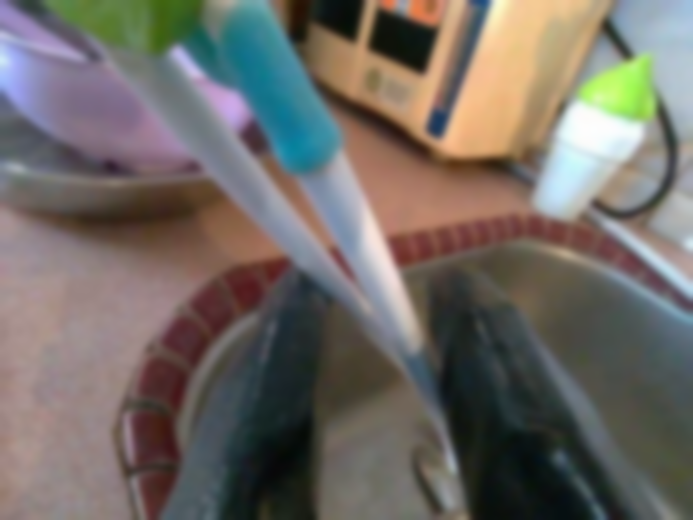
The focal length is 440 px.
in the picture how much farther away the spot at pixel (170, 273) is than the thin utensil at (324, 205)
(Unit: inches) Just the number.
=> 4.6
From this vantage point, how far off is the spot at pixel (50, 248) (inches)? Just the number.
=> 7.0
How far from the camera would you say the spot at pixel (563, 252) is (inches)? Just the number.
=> 12.6
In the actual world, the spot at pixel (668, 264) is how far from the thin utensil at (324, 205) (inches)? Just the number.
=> 12.8
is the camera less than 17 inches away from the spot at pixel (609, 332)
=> Yes.
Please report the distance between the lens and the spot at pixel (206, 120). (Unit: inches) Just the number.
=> 2.5
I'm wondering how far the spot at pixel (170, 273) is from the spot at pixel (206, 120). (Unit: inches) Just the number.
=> 5.3
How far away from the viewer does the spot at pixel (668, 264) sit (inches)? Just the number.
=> 11.8
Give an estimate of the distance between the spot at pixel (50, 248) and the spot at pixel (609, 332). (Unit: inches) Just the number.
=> 13.6
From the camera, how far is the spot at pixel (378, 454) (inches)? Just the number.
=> 12.0
